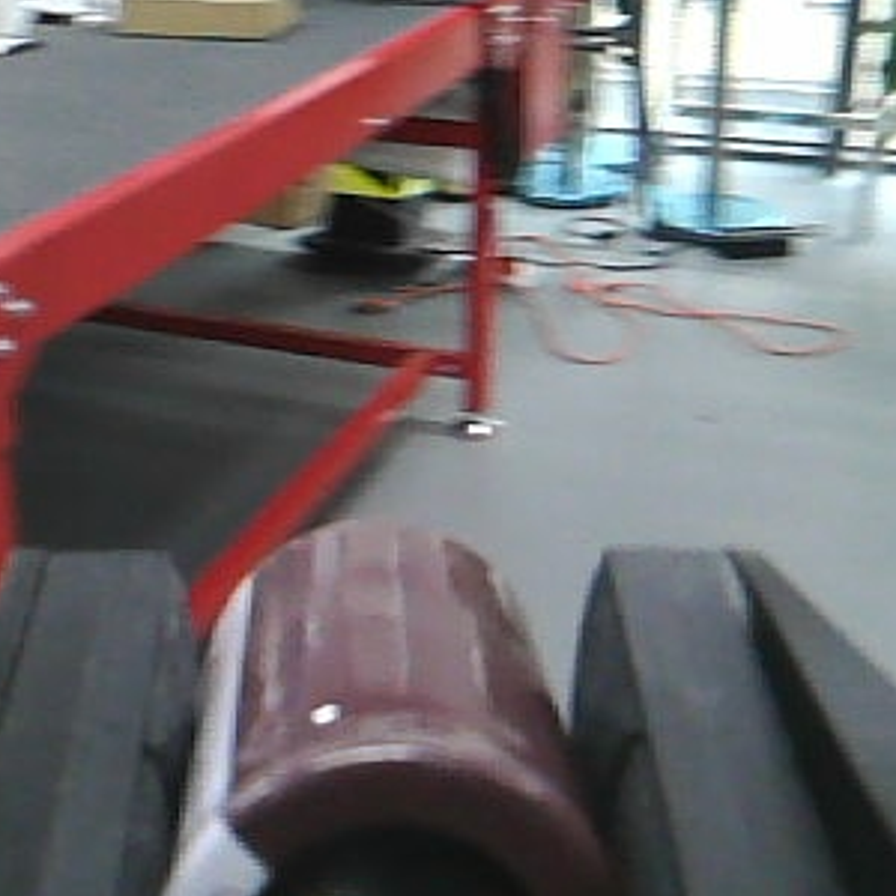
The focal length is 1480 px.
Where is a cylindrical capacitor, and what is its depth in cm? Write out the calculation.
Position in the image: (398, 736)
Endpoints: (192, 772), (574, 772)
Size in the image = 574 - 192 = 382 px
Physical size: about 2.4 cm
Distance from the camera = focal length * physical size / size in the image = 1480 * 2.4 / 382 = 9.3 cm
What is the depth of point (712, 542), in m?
2.114
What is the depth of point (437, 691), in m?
0.096
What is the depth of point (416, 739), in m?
0.090
